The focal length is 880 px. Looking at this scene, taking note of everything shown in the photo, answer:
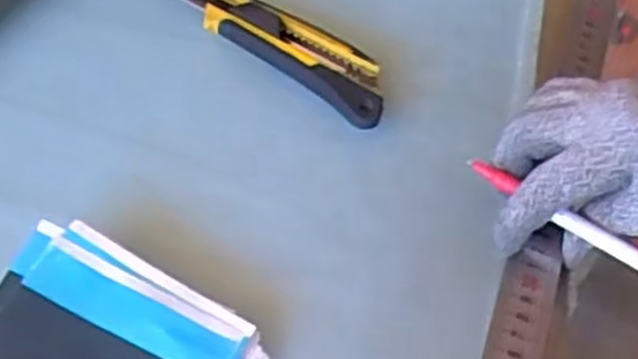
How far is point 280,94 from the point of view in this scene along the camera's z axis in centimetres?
50.7

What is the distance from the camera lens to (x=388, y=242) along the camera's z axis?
0.462 meters

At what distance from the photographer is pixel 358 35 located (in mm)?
541

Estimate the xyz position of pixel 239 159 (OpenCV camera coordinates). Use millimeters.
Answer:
(-44, -11, 487)

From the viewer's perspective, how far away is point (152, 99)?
0.511 metres

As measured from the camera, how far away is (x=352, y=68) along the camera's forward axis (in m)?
0.511

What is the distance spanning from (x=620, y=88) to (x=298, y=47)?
187 mm

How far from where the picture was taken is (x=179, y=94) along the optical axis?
51.4cm

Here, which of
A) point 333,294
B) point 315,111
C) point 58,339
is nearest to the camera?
point 58,339

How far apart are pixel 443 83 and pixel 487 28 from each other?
61mm

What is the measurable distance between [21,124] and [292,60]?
6.16 inches

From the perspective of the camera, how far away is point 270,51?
1.690ft

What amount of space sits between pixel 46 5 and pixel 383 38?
0.678 feet

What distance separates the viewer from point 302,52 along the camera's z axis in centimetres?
51.4

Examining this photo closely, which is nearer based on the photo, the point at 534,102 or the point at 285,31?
the point at 534,102

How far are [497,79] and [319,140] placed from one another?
0.127 metres

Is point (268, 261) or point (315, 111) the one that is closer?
point (268, 261)

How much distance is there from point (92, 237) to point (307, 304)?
11.0 cm

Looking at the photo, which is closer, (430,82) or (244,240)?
(244,240)

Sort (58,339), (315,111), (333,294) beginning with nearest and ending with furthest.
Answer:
(58,339)
(333,294)
(315,111)

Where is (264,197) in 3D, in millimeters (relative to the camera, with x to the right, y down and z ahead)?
(-29, 10, 474)

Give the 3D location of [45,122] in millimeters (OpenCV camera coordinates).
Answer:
(-154, -32, 495)

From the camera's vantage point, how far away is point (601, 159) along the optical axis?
40.5 cm
